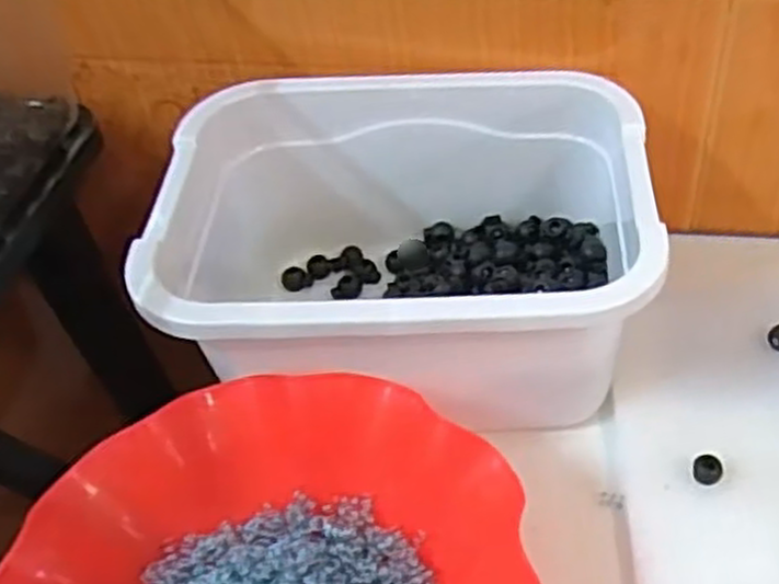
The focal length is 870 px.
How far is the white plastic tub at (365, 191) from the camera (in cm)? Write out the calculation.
Edge pixels: (127, 251), (667, 248)
Actual span ≈ 29.8 cm
Span in the image = sqrt((667 - 127)^2 + (251 - 248)^2) = 540 px
Depth = focal length * actual span / span in the image = 870 * 29.8 / 540 = 48.0 cm
